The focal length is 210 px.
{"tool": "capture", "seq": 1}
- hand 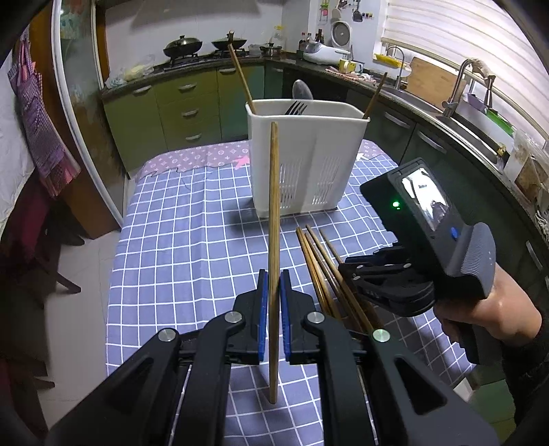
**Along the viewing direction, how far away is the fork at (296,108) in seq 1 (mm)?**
241mm

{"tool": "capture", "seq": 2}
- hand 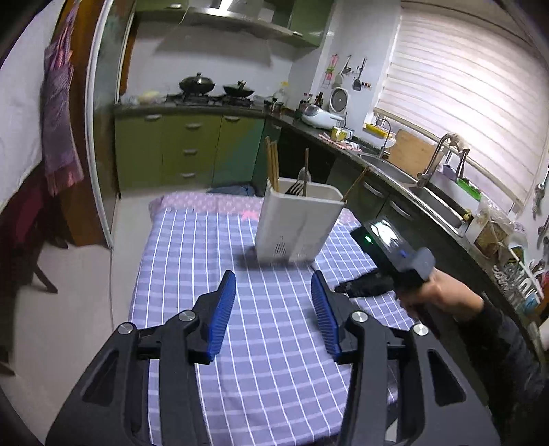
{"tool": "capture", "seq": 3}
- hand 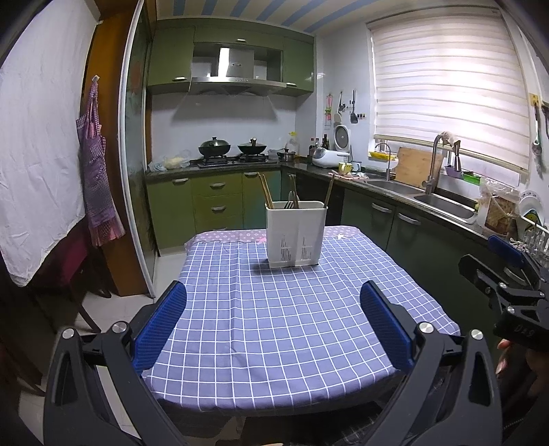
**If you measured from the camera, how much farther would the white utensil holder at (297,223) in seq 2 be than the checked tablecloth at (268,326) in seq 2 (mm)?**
61mm

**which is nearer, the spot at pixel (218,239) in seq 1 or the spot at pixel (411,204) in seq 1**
The spot at pixel (411,204) in seq 1

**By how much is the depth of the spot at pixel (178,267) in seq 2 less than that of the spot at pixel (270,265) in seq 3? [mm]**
170mm

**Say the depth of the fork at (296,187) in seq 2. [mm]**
390mm

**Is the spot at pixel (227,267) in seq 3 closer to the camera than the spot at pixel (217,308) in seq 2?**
No

